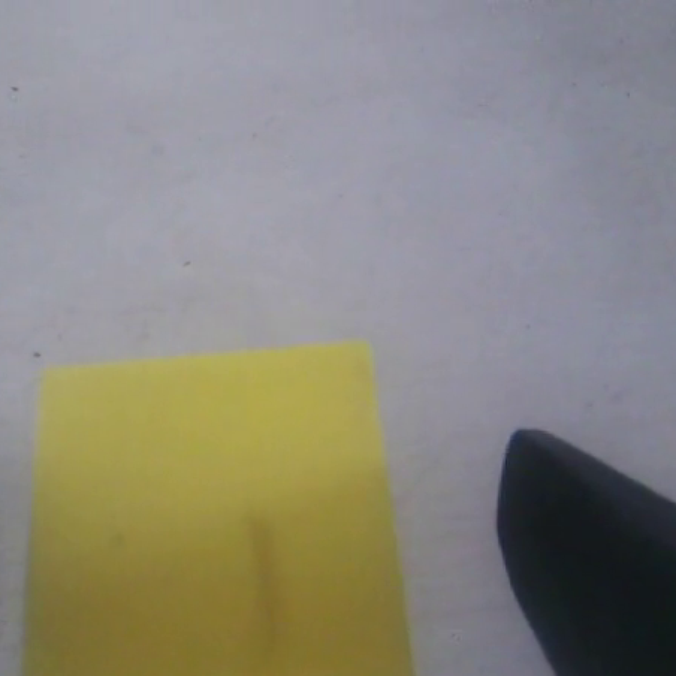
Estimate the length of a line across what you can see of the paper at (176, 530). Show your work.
Real size ≈ 5.9 cm
Endpoints: (32, 530), (392, 530)
Size in the image = 392 − 32 = 360 px
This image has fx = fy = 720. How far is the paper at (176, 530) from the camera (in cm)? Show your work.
Distance = focal length × real size ÷ size in the image = 720 × 5.9 ÷ 360 = 11.8 cm
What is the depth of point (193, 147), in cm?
22.1
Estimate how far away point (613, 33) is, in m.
0.229
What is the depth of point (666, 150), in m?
0.211
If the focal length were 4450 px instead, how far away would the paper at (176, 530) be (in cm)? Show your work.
Distance = focal length × real size ÷ size in the image = 4450 × 5.9 ÷ 360 = 72.9 cm
